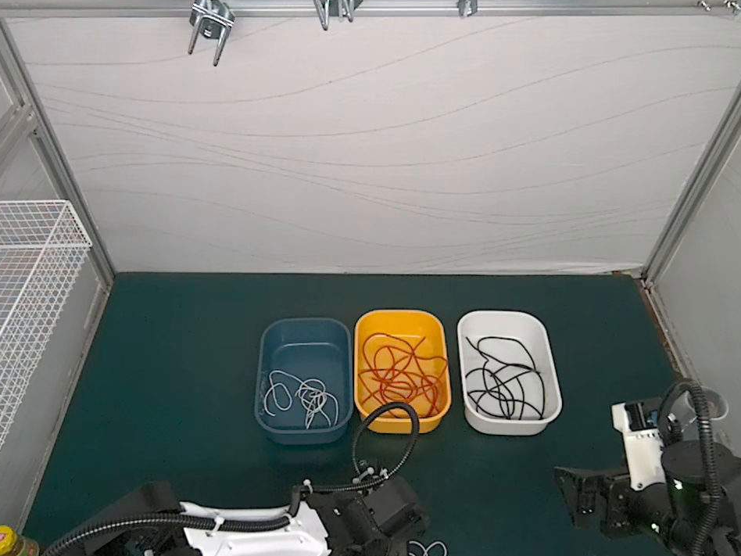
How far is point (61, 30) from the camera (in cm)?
86.9
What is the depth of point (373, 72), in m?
0.922
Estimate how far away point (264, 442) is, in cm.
98.1
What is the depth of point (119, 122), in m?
0.983
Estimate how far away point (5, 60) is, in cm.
87.7
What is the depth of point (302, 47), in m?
0.890
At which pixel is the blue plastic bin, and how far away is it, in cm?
(306, 367), 108.2 cm
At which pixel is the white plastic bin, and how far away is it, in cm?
(511, 385), 104.8 cm
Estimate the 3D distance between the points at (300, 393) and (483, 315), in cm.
37.3
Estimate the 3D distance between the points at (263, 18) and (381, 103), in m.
0.222
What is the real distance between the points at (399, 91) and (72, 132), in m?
0.574
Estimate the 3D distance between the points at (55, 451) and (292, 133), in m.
0.684
